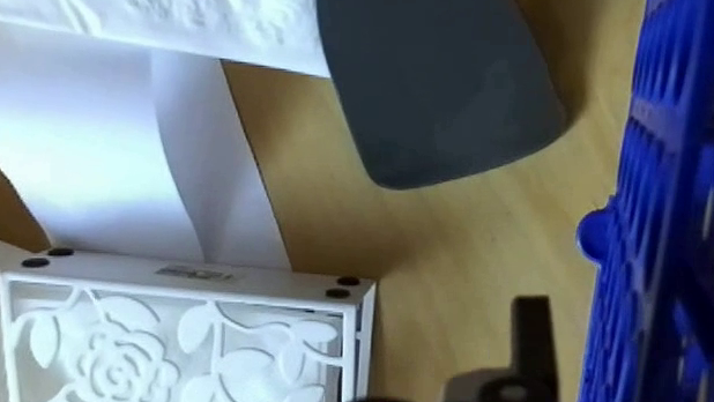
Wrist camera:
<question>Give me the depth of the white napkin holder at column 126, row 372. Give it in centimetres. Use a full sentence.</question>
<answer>The photo places the white napkin holder at column 126, row 372 at a depth of 41.0 cm.</answer>
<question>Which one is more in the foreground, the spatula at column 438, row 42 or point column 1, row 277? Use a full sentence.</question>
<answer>Between the spatula at column 438, row 42 and point column 1, row 277, the one that comes first in depth is the spatula at column 438, row 42.</answer>
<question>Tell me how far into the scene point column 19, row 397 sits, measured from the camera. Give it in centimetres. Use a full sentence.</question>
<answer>Point column 19, row 397 lies at roughly 41.9 cm from the camera.</answer>
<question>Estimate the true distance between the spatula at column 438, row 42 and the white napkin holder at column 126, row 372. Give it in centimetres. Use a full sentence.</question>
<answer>A straight line from the spatula at column 438, row 42 to the white napkin holder at column 126, row 372 would be 20.7 cm long.</answer>
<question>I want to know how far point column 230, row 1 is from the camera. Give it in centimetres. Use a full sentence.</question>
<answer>The photo places point column 230, row 1 at a depth of 36.3 cm.</answer>
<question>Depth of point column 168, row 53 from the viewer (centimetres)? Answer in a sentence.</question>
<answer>The camera's distance to point column 168, row 53 comes out to 38.2 cm.</answer>
